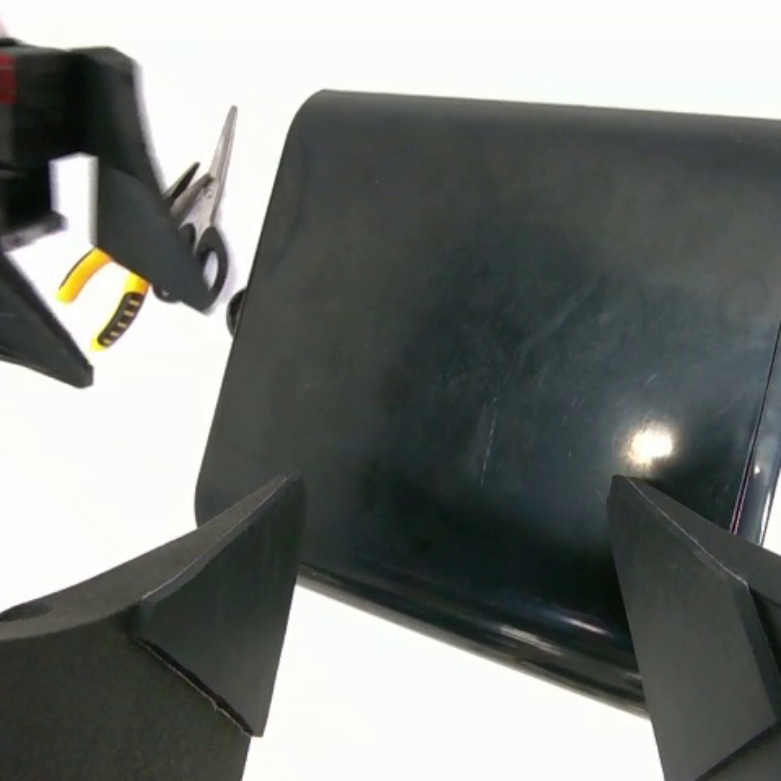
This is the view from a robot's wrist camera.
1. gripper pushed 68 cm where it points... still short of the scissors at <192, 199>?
no
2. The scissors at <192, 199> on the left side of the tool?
yes
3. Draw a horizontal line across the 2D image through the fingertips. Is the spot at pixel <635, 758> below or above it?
below
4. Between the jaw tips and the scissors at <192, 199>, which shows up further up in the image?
the scissors at <192, 199>
